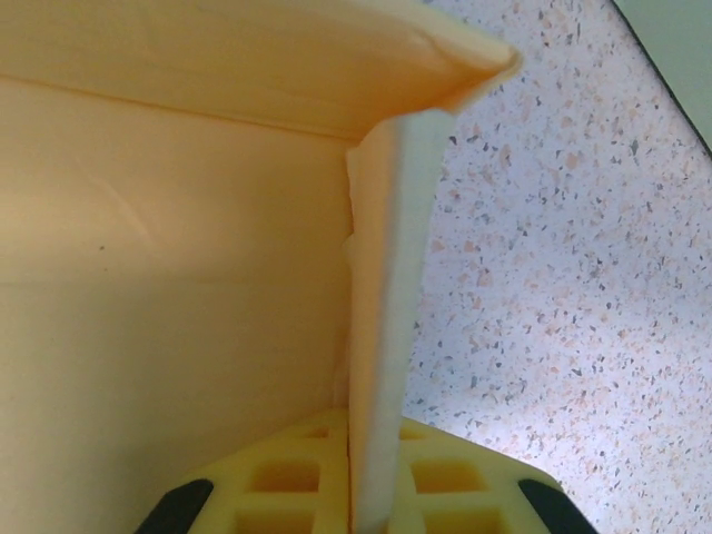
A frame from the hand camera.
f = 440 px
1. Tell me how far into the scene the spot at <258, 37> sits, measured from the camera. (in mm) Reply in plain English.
It's 61 mm away.
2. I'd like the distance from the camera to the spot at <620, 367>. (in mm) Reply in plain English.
It's about 142 mm away.
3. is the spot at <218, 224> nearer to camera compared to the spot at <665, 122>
Yep
